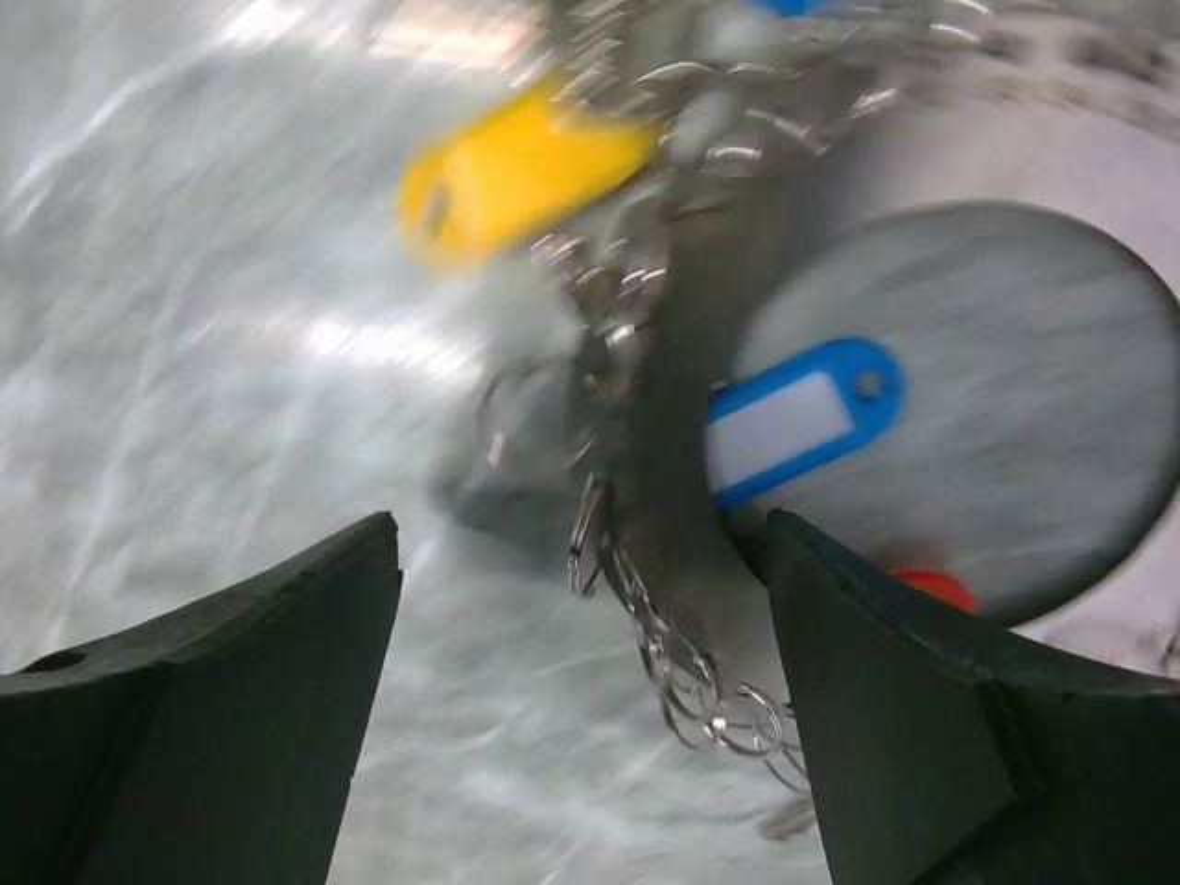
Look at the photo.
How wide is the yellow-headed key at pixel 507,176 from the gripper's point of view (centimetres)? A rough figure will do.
2 centimetres
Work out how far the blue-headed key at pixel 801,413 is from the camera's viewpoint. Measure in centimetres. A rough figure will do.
14 centimetres
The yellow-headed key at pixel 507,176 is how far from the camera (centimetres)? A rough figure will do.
13 centimetres
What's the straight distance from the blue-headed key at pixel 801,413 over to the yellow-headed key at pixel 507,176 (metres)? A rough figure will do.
0.07 metres
